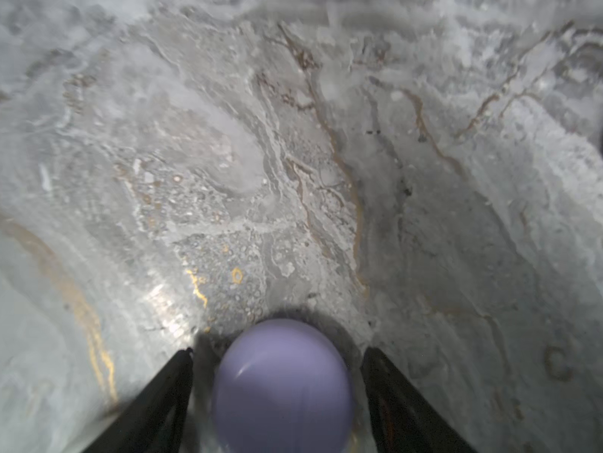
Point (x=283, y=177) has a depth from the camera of 0.108 m.
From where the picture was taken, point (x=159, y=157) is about 0.103 m away.
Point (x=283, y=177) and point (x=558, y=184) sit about 0.122 m from each other.
